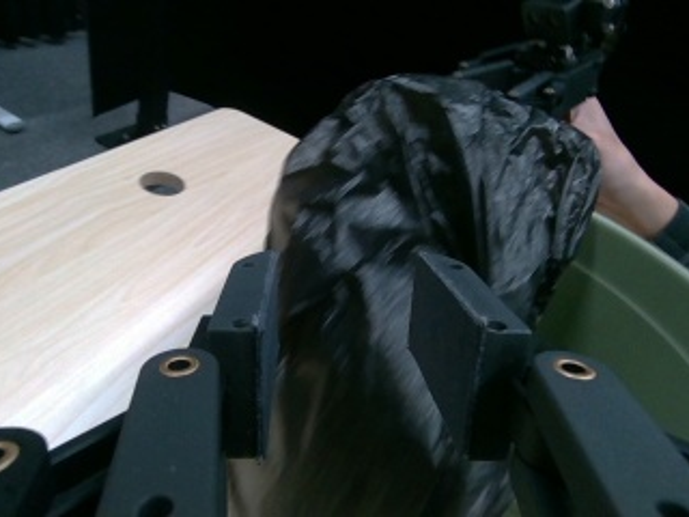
Relative to point column 502, row 255, how far back does point column 162, row 272 sit (mm)? Just the number.
229
Relative to point column 110, row 151, how far back does point column 82, row 85 sit (mm)? Just the number.
1459
Relative to point column 216, row 360, how far back does point column 436, row 322 sit (mm)? Just the number.
27
